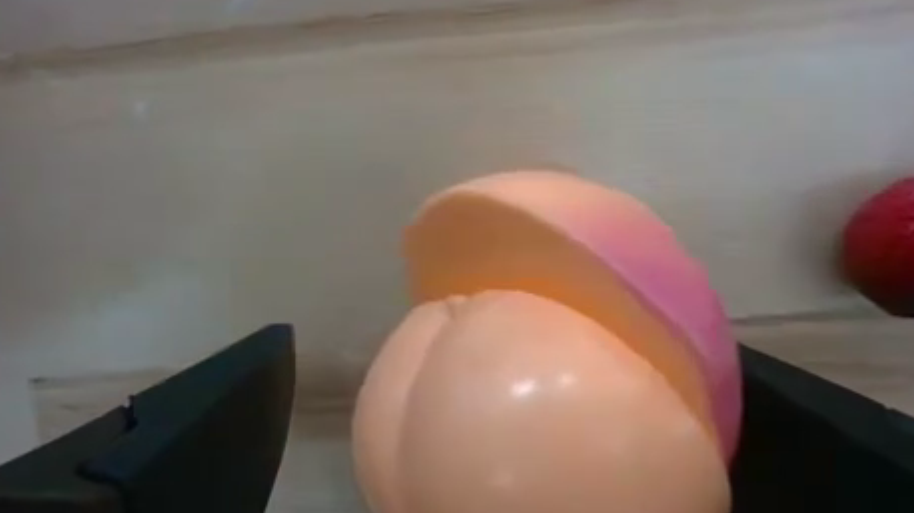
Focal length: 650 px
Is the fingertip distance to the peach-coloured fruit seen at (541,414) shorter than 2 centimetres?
No.
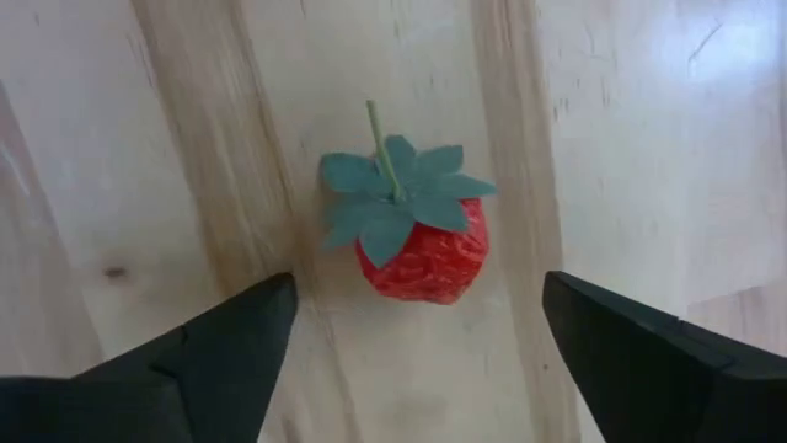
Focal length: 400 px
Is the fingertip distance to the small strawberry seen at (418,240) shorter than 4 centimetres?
Yes.
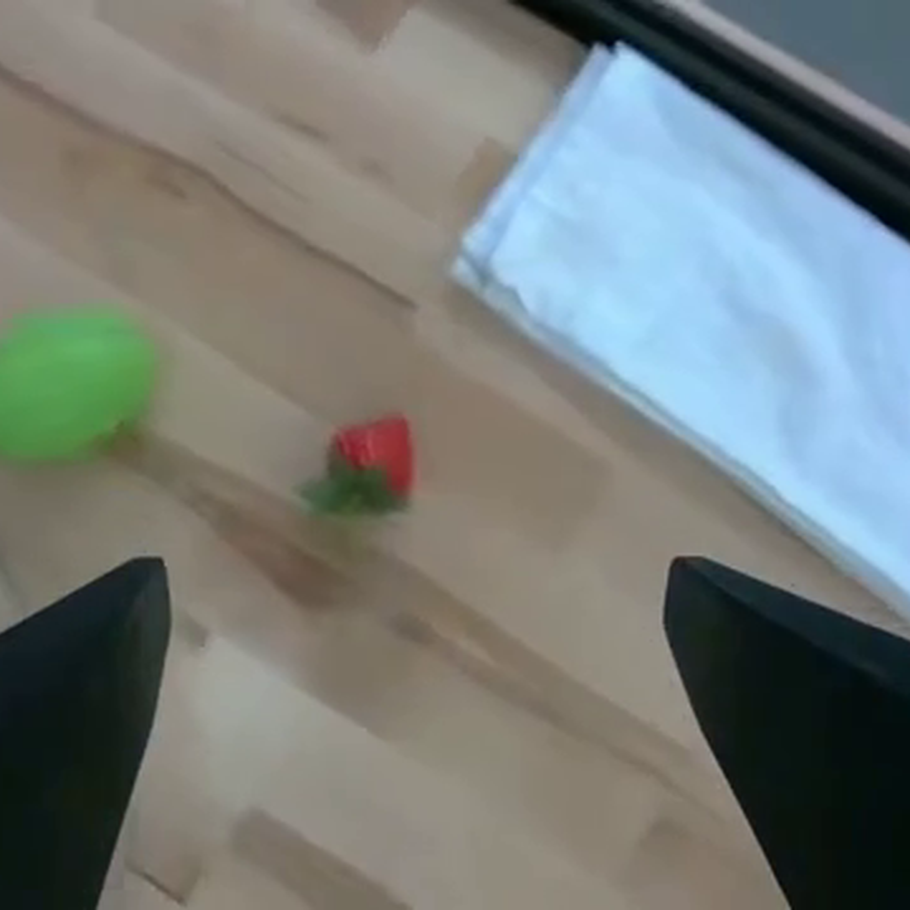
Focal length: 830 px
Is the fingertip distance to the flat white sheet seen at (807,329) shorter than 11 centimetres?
No.
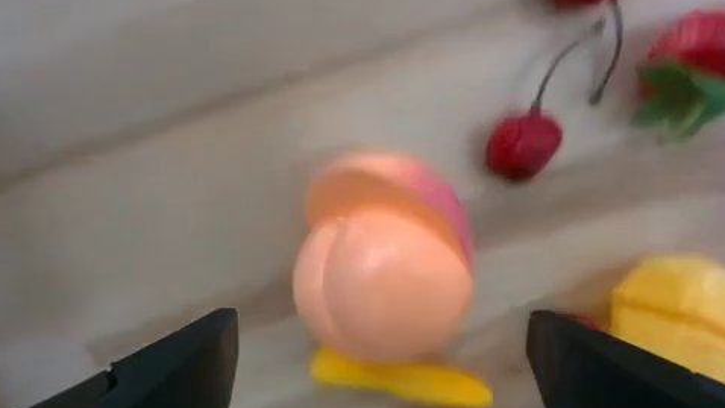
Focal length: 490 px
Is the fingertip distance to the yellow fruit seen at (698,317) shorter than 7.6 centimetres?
No.
